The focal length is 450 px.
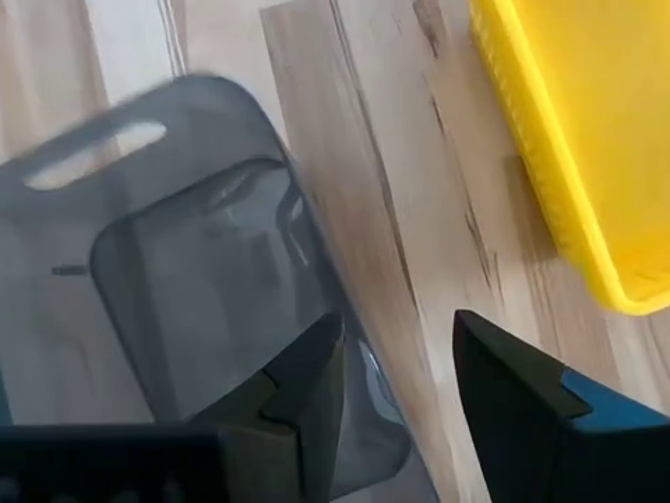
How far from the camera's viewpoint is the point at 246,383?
0.068m

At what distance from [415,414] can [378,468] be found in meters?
0.035

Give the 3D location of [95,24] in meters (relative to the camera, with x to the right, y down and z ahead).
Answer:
(-0.129, -0.123, 0.251)

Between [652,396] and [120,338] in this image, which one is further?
[120,338]

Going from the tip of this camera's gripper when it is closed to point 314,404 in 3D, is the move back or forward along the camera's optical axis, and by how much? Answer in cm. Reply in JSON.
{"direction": "back", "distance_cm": 4.3}

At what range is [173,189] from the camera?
247mm

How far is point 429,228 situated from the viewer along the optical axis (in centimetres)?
23.0

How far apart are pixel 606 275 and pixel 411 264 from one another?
93mm

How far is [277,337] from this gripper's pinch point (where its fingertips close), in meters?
0.144

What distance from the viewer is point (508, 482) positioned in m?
0.074

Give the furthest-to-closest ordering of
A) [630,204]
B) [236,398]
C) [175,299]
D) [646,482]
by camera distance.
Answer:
[175,299] > [630,204] > [236,398] > [646,482]

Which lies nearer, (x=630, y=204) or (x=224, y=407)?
(x=224, y=407)

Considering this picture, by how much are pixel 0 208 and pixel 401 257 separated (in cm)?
22.4

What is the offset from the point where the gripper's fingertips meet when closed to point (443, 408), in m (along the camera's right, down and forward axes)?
(0.040, 0.062, 0.123)

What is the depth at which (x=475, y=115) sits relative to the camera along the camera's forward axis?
0.739ft

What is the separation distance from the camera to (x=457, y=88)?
22.6 centimetres

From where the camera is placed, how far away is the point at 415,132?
9.03 inches

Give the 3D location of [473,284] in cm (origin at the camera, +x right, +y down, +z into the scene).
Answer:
(7.1, 1.7, 22.7)

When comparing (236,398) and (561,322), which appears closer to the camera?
(236,398)

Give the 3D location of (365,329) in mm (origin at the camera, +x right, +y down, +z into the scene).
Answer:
(16, 40, 235)

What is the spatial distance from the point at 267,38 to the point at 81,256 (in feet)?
0.510

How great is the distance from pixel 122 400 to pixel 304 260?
129 millimetres

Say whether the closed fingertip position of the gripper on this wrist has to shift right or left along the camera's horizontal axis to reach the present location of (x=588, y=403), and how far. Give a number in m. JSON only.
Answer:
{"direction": "right", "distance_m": 0.019}

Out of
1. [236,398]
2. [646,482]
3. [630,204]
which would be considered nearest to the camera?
[646,482]

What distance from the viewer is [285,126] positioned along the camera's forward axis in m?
0.239

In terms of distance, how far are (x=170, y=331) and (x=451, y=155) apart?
176 millimetres

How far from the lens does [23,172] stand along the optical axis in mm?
258
